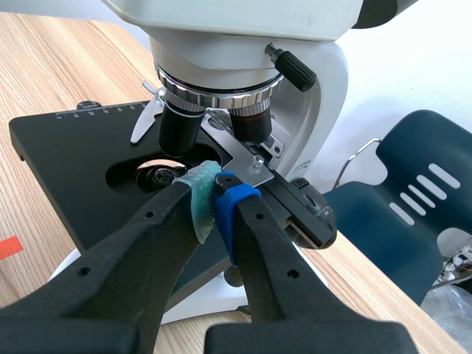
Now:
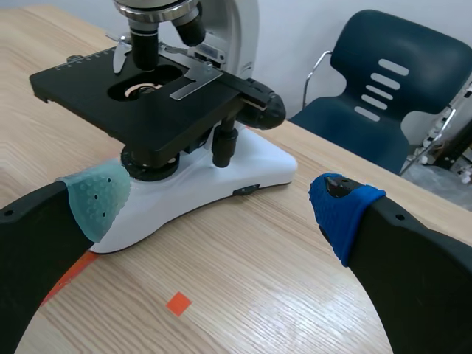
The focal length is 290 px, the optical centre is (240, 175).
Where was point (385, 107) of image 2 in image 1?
[423, 213]
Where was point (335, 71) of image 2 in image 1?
[378, 160]
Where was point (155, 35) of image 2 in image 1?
[198, 117]
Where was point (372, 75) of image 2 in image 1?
[419, 177]
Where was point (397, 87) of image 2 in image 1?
[443, 197]
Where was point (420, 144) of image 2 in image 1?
[449, 257]
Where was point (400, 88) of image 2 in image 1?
[446, 200]
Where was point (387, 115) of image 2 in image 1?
[424, 222]
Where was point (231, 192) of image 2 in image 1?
[235, 307]
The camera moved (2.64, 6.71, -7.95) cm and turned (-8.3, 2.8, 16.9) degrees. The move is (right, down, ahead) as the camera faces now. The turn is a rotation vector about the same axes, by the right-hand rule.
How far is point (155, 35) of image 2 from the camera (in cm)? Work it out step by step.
In image 1: (198, 117)
Lens distortion: small
Without the rotation = (198, 117) rotated by (8.3, -2.8, -16.9) degrees = (160, 89)
Shift in y = 89 − 35 = 54 px
Pixels from centre = 89 − 175 = -86 px
Depth = (focal length × move down − pixels from centre × move ahead) ÷ shift = (290 × 6.71 − (-86) × (-7.95)) ÷ 54 = (1945.9 − 683.7) ÷ 54 = 1262.2 ÷ 54 = 23.4 cm
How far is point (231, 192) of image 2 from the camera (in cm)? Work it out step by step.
In image 1: (235, 307)
Lens distortion: small
Without the rotation = (235, 307) rotated by (8.3, -2.8, -16.9) degrees = (252, 258)
Shift in y = 258 − 192 = 66 px
Pixels from centre = 258 − 175 = 83 px
Depth = (focal length × move down − pixels from centre × move ahead) ÷ shift = (290 × 6.71 − 83 × (-7.95)) ÷ 66 = (1945.9 − (-659.85)) ÷ 66 = 2605.75 ÷ 66 = 39.5 cm
